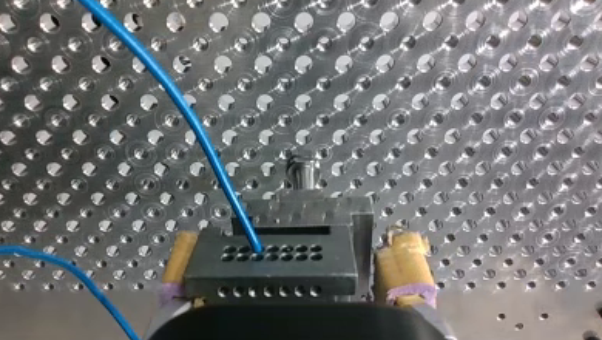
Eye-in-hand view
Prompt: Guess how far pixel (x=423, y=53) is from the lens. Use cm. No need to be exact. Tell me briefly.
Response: The camera is separated from pixel (x=423, y=53) by 23 centimeters.

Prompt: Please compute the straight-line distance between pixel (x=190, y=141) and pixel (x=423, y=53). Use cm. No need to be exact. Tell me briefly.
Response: The straight-line distance between pixel (x=190, y=141) and pixel (x=423, y=53) is 13 centimeters.

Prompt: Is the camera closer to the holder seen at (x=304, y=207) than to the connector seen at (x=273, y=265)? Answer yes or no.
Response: No.

